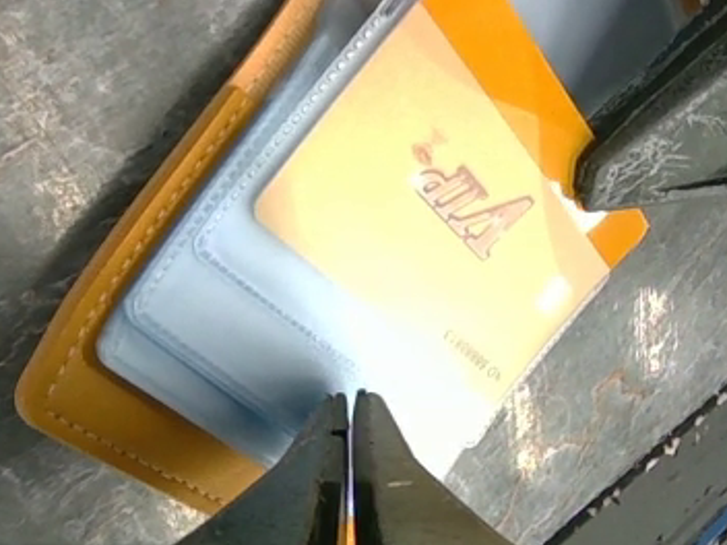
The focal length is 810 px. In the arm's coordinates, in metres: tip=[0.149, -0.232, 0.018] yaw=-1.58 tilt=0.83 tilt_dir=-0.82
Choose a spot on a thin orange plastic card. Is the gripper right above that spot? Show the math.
Thin orange plastic card: at (428, 209)
Going straight down, the gripper lands at: (306, 396)
Error right in the image ≈ 0.016 m
Error up in the image ≈ 0.038 m
Image right, in the arm's axes = (cos(yaw), sin(yaw)) = (cos(-1.58), sin(-1.58)) = (-0.009, -1.000)
Image up, in the arm's axes = (-sin(yaw), cos(yaw)) = (1.000, -0.009)
Move = error right × image right + error up × image up = 0.016 × (-0.009, -1.000) + 0.038 × (1.000, -0.009) = (0.038, -0.016) m
Goal = tip + move = (0.149, -0.232) + (0.038, -0.016) = (0.187, -0.248) m
Length of the move = √(0.038² + (-0.016)²) = 0.041 m
Lined up (within 0.02 m)? 0.041 ≥ 0.02, so no
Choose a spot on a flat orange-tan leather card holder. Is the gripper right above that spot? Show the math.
Flat orange-tan leather card holder: at (79, 405)
Going straight down, the gripper lands at: (306, 396)
Error right in the image ≈ -0.047 m
Error up in the image ≈ 0.017 m
Image right, in the arm's axes = (cos(yaw), sin(yaw)) = (cos(-1.58), sin(-1.58)) = (-0.009, -1.000)
Image up, in the arm's axes = (-sin(yaw), cos(yaw)) = (1.000, -0.009)
Move = error right × image right + error up × image up = -0.047 × (-0.009, -1.000) + 0.017 × (1.000, -0.009) = (0.017, 0.047) m
Goal = tip + move = (0.149, -0.232) + (0.017, 0.047) = (0.166, -0.185) m
Length of the move = √(0.017² + 0.047²) = 0.050 m
Lined up (within 0.02 m)? 0.050 ≥ 0.02, so no
